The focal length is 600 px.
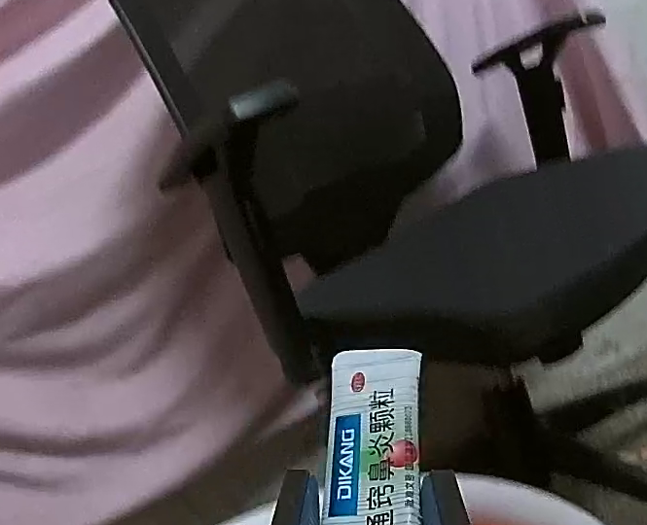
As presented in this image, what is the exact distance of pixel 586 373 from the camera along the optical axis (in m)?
1.135

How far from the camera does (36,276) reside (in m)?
0.923

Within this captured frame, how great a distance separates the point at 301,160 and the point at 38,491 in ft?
2.496

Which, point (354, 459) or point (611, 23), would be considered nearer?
point (354, 459)

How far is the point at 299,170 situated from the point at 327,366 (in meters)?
0.328

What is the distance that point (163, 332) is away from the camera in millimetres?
991

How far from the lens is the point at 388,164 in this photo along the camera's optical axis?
0.908m

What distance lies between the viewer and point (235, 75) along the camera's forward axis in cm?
74.1

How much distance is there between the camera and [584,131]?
3.299 ft

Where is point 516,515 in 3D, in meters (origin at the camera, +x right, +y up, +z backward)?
(0.089, -0.116, -0.248)

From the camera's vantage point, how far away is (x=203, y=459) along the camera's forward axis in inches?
39.35

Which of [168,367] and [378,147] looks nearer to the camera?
[378,147]

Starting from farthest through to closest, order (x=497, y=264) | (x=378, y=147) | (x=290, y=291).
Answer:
(x=378, y=147)
(x=290, y=291)
(x=497, y=264)

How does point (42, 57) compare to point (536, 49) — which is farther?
point (42, 57)

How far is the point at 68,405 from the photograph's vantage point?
96.3 cm

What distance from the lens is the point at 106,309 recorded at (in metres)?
0.966

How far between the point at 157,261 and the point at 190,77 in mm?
359

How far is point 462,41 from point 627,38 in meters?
0.396

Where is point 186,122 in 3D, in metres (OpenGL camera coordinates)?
(-0.162, 0.168, -0.684)

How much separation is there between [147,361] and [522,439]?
0.625 meters

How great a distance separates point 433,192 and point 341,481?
90.0 cm

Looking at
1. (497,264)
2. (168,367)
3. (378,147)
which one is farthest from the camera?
(168,367)

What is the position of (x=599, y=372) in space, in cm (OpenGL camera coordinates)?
(57.1, -21.9, -113.0)
